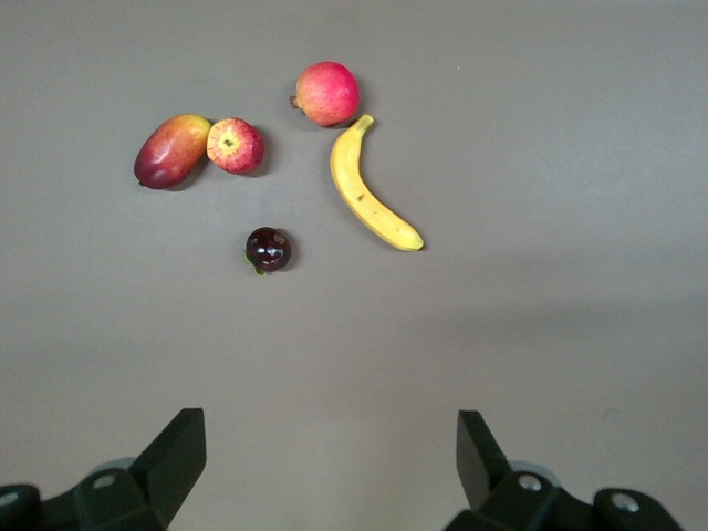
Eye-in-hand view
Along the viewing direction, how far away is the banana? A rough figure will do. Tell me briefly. Close to 22 inches.
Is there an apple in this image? yes
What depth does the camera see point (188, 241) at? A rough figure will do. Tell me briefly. That's 24 inches.
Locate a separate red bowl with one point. I can't see the separate red bowl here.
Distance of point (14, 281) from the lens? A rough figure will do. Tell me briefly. 25 inches or so.
